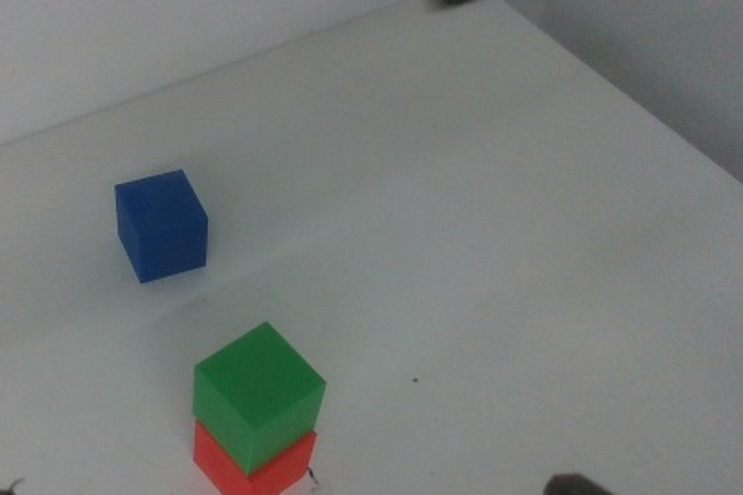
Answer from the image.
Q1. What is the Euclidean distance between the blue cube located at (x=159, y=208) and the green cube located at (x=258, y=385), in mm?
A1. 190 millimetres

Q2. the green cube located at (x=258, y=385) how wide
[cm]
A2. 6.3 centimetres

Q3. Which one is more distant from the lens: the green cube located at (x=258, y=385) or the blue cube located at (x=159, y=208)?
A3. the blue cube

